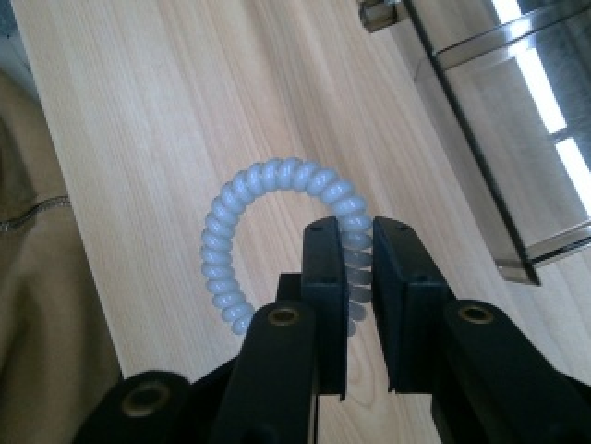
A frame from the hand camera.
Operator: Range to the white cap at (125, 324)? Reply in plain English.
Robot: No white cap in view, so I can't say.
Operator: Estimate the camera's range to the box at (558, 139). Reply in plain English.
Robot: Close to 202 millimetres.
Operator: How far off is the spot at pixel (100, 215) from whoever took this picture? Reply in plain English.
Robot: I'd say 229 millimetres.
